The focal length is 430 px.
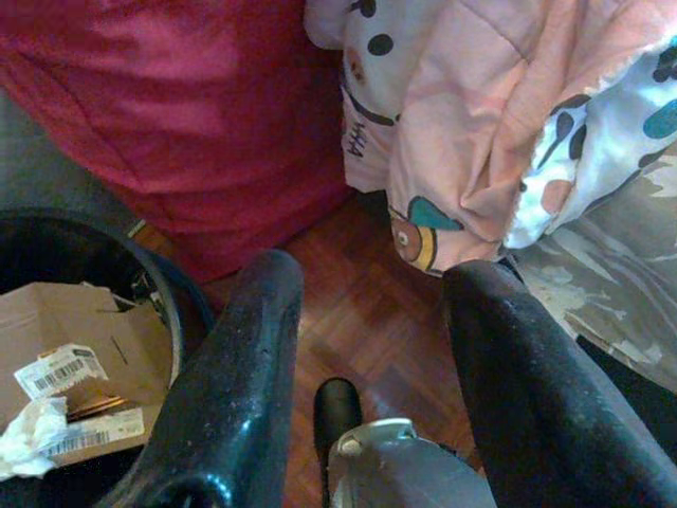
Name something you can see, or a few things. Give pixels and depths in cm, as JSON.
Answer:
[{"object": "dark bin", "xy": [159, 286], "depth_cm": 38.5}]

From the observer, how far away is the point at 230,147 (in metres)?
0.416

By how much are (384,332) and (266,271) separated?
0.583 meters

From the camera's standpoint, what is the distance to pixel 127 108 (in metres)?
0.314

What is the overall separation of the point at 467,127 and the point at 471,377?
0.249 meters

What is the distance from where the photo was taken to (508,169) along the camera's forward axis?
10.81 inches

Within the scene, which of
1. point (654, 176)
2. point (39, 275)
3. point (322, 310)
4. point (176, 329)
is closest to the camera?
point (654, 176)

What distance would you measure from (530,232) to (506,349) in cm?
24.3

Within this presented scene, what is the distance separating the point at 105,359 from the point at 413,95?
1.360 feet

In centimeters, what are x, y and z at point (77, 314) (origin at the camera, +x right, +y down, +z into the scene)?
(-27.3, 6.0, 44.7)

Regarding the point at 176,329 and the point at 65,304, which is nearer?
the point at 176,329

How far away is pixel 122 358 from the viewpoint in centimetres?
46.0

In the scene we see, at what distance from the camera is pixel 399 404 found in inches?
24.62

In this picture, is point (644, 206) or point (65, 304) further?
point (65, 304)

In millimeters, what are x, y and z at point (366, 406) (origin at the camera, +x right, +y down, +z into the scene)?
(40, 218, 625)

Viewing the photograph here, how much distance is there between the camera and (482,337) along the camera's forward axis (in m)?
0.080

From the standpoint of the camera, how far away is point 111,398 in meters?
0.497

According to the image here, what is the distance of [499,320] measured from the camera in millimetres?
74
